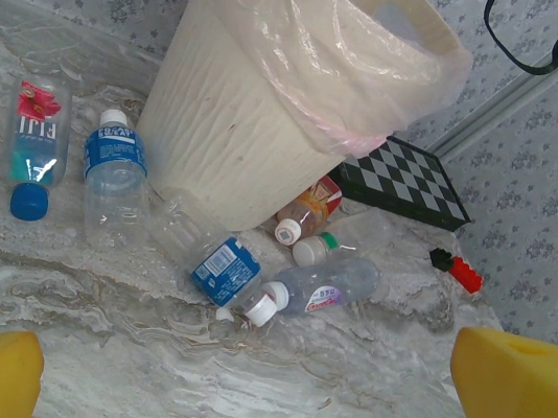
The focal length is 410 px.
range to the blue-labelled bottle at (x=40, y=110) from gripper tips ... 0.390 metres
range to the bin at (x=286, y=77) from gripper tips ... 0.270 metres
